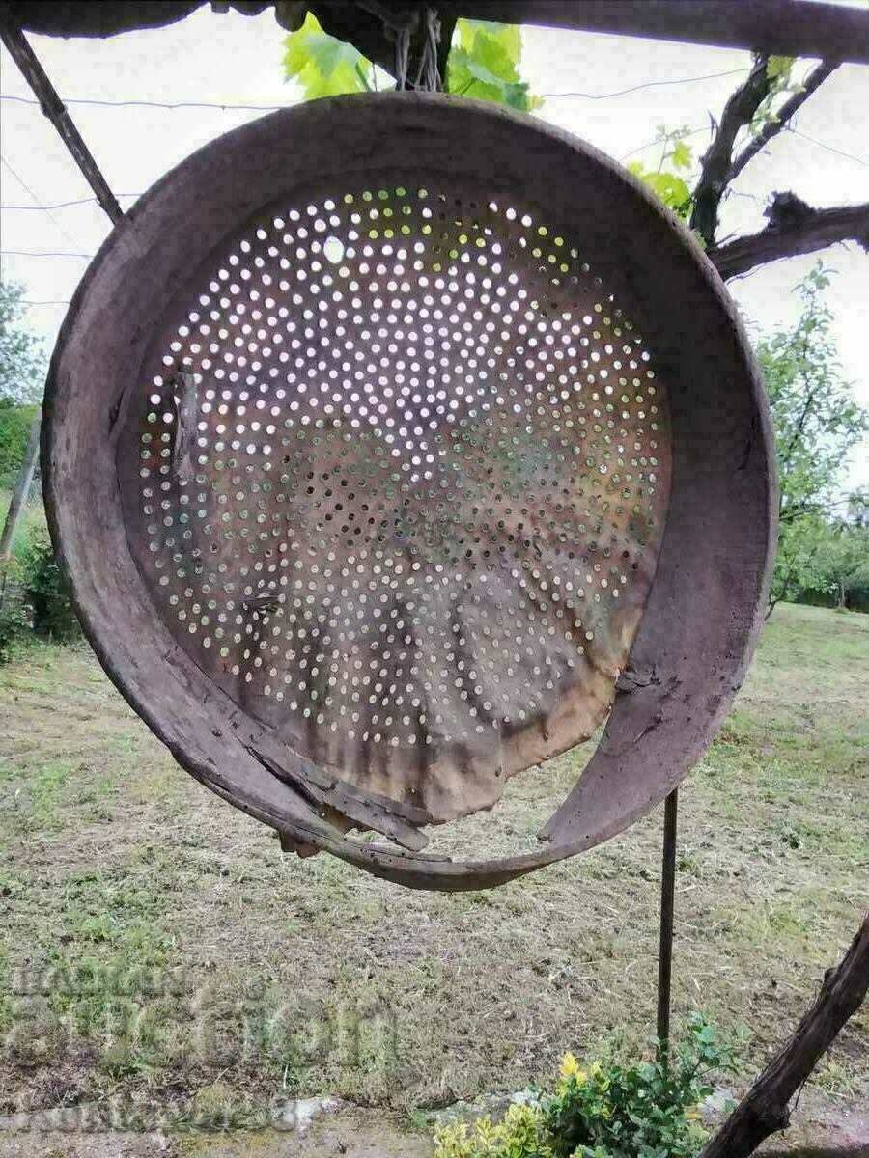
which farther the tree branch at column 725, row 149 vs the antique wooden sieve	tree branch
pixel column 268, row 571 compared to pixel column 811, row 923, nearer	pixel column 268, row 571
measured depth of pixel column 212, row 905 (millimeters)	1412
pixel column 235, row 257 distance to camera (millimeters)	704
